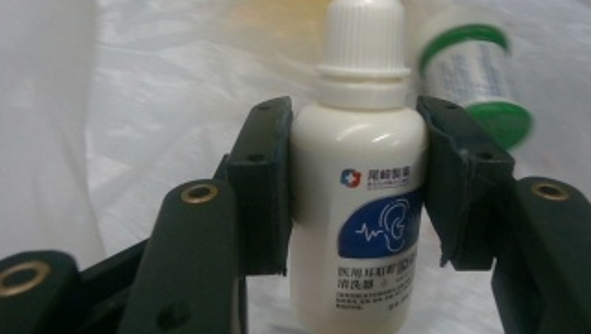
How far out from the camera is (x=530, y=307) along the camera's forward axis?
2.56 inches

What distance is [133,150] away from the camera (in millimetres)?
160

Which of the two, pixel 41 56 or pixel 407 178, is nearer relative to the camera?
pixel 407 178

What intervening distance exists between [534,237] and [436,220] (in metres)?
0.030

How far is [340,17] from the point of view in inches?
3.57

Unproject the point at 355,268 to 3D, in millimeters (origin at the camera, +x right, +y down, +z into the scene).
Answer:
(15, 24, 96)

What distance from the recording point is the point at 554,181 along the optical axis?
0.075 metres

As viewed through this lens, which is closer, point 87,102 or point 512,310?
point 512,310

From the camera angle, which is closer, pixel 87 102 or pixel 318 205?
pixel 318 205

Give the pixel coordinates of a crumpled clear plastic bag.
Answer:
(80, 74)

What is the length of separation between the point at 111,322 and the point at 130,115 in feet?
0.378

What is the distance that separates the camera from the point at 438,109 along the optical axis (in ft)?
0.335

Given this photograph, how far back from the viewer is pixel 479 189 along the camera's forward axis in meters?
0.078

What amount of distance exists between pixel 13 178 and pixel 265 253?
4.58 inches

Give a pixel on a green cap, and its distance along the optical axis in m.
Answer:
(501, 124), 0.145 m

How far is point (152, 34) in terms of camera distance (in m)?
0.187

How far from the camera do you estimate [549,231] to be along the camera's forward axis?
0.206ft

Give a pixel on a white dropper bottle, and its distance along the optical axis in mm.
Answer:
[361,213], 92 mm

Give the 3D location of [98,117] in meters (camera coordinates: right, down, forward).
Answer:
(-0.078, -0.020, 0.166)

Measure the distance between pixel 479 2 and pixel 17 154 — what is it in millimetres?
228
